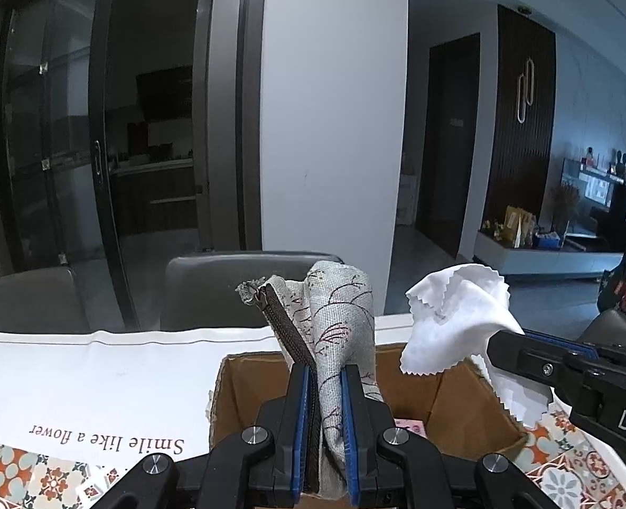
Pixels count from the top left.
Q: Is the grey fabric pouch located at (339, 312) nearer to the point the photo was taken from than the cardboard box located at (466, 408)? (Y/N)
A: Y
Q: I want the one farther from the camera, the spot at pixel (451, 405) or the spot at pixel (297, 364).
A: the spot at pixel (451, 405)
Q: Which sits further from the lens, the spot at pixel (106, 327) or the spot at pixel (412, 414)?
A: the spot at pixel (106, 327)
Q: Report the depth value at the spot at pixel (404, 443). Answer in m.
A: 0.067 metres
